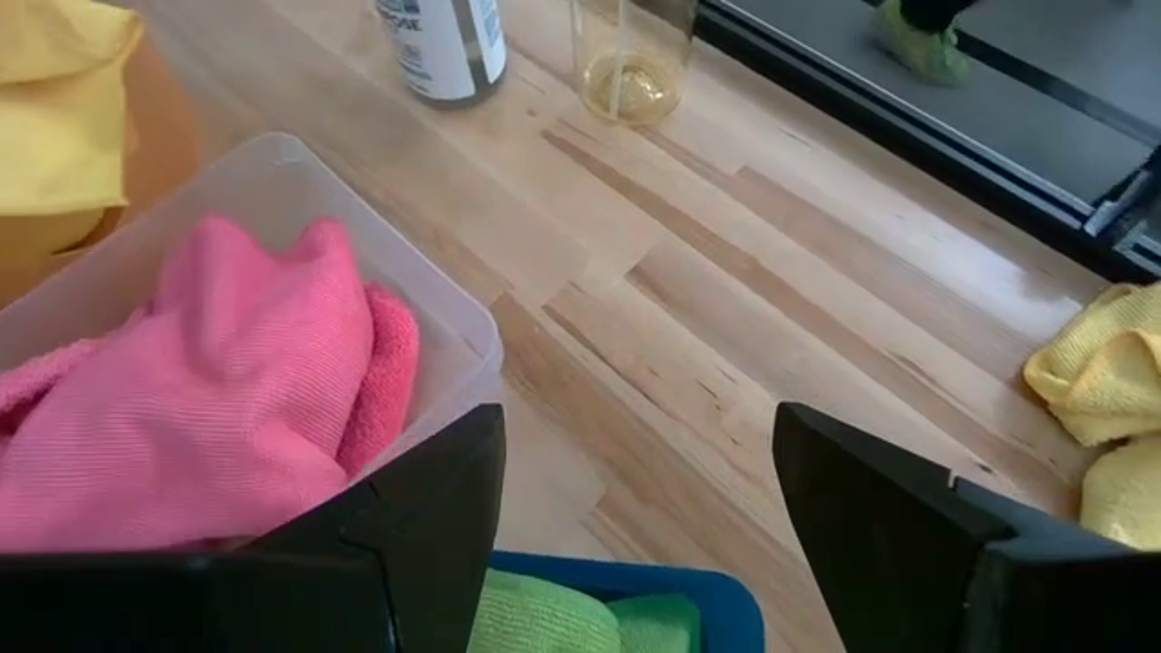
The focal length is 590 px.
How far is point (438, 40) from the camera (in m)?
0.352
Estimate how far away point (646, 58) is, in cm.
35.0
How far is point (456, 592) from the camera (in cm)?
7.9
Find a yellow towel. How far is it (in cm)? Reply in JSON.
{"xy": [62, 138], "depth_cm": 29.8}
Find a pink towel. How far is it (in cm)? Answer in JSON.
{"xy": [178, 441], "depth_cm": 22.6}
